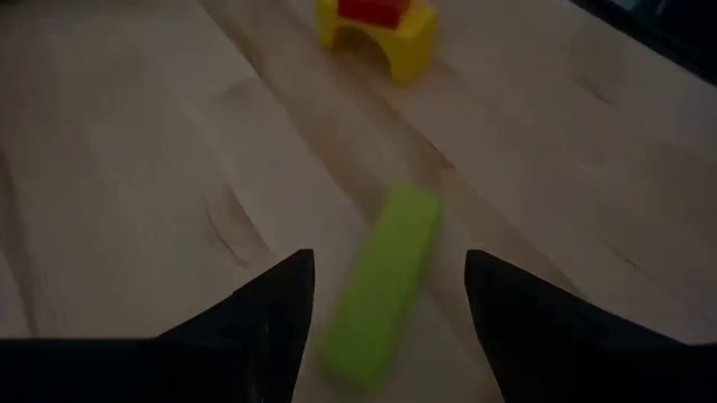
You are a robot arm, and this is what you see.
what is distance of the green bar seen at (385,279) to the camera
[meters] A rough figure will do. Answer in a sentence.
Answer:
In this image, the depth of the green bar seen at (385,279) is roughly 0.13 metres.
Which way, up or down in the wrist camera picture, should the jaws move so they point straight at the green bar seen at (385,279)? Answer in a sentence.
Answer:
Seen from the hand camera, aiming at the green bar seen at (385,279) calls for a shift down.
